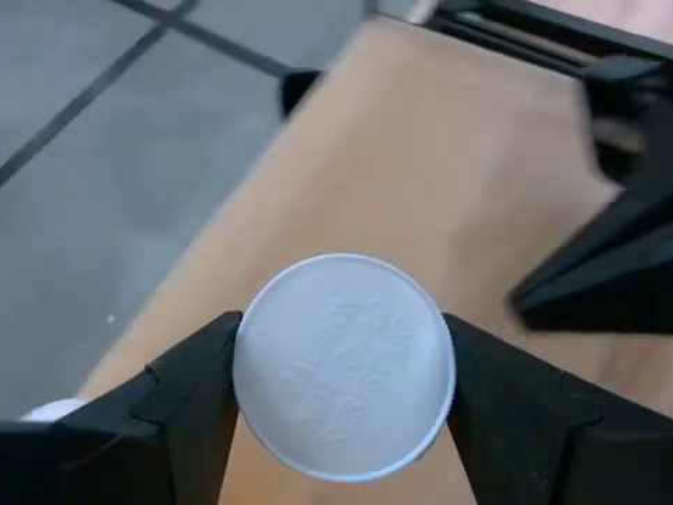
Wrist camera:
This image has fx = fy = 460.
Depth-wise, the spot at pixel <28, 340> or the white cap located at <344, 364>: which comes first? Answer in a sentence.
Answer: Of the spot at pixel <28, 340> and the white cap located at <344, 364>, the camera is closer to the white cap located at <344, 364>.
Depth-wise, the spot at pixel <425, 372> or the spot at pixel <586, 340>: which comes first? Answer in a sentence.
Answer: Of the spot at pixel <425, 372> and the spot at pixel <586, 340>, the camera is closer to the spot at pixel <425, 372>.
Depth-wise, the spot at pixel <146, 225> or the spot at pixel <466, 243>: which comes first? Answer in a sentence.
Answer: Of the spot at pixel <146, 225> and the spot at pixel <466, 243>, the camera is closer to the spot at pixel <466, 243>.
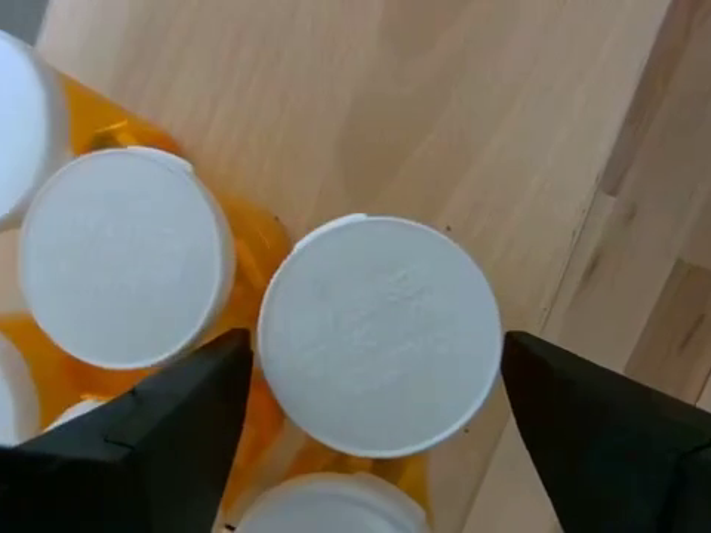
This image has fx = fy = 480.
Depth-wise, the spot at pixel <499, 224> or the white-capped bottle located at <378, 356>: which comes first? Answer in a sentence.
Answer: Of the spot at pixel <499, 224> and the white-capped bottle located at <378, 356>, the camera is closer to the white-capped bottle located at <378, 356>.
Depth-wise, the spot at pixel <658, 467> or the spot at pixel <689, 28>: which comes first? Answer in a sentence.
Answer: Of the spot at pixel <658, 467> and the spot at pixel <689, 28>, the camera is closer to the spot at pixel <658, 467>.
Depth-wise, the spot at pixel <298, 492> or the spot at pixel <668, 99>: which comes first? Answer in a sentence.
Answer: Of the spot at pixel <298, 492> and the spot at pixel <668, 99>, the camera is closer to the spot at pixel <298, 492>.
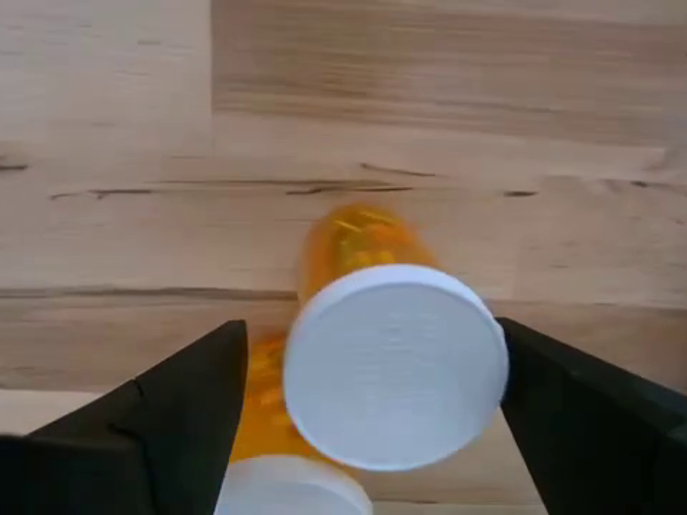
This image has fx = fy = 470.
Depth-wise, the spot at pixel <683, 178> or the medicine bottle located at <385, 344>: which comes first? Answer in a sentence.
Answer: Of the spot at pixel <683, 178> and the medicine bottle located at <385, 344>, the camera is closer to the medicine bottle located at <385, 344>.
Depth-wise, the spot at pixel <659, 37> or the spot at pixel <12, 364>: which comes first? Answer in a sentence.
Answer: Of the spot at pixel <659, 37> and the spot at pixel <12, 364>, the camera is closer to the spot at pixel <659, 37>.
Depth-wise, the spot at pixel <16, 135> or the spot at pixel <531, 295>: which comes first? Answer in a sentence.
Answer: Of the spot at pixel <16, 135> and the spot at pixel <531, 295>, the camera is closer to the spot at pixel <16, 135>.
